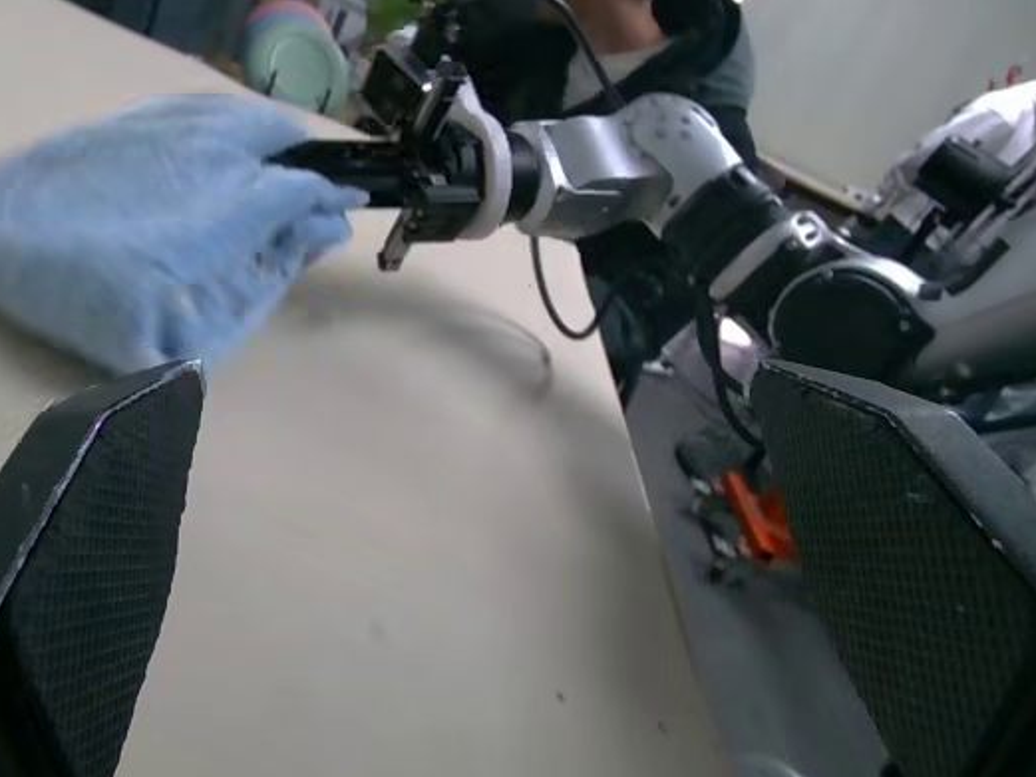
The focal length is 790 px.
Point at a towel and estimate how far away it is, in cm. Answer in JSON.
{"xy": [140, 237], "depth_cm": 29.1}
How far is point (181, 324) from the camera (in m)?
0.286
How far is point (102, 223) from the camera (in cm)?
29.3
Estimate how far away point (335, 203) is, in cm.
35.6
